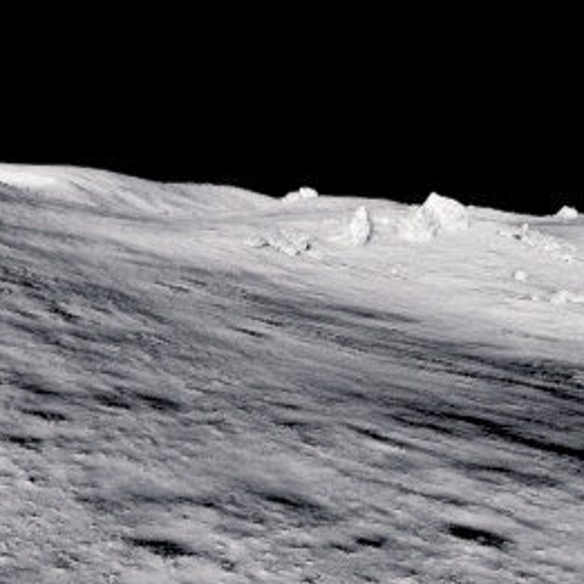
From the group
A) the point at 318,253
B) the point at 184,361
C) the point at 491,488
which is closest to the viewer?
the point at 491,488

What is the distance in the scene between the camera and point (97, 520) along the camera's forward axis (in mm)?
7570

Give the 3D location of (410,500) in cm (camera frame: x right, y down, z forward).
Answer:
(160, 279, 917)

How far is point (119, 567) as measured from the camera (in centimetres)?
670

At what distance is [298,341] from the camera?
66.2ft

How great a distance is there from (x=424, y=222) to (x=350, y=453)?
3742 cm

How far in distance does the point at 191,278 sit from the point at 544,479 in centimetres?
2194

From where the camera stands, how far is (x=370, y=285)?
3728cm

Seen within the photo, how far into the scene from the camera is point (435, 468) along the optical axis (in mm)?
10519

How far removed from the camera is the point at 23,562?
21.6 feet

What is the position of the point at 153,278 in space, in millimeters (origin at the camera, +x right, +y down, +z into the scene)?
(-5221, -366, 28418)

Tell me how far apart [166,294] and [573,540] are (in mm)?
18246

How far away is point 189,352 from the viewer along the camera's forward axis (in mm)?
15838

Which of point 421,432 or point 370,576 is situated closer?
point 370,576

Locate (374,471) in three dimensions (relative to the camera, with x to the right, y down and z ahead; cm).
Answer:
(123, 262, 1009)

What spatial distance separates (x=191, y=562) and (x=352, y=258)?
36.5m

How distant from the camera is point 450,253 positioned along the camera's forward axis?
147ft

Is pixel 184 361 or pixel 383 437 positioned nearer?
pixel 383 437

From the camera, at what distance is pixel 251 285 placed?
32.5 m

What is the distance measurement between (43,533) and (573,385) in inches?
675

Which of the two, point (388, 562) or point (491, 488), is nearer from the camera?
point (388, 562)

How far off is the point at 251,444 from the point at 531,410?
316 inches

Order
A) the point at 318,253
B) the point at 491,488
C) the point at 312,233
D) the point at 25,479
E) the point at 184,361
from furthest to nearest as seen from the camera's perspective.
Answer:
the point at 312,233 > the point at 318,253 > the point at 184,361 > the point at 491,488 > the point at 25,479
